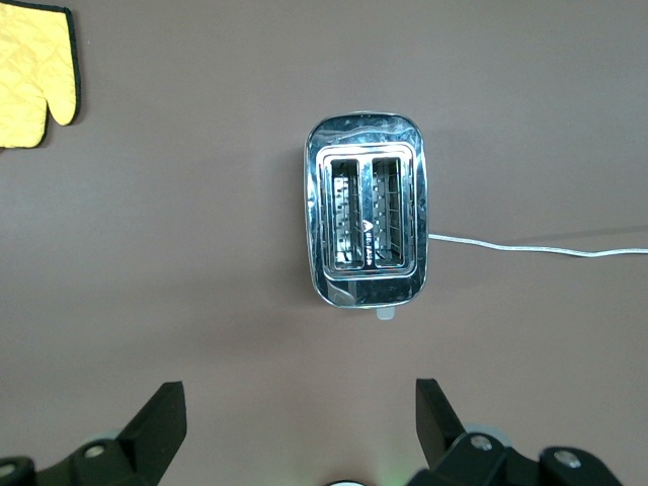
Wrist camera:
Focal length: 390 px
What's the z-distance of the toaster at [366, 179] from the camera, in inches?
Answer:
I'd estimate 19.5 in.
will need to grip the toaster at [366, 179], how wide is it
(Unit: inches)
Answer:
Just about 6.1 in.
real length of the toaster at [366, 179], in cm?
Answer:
Around 25.0 cm long.
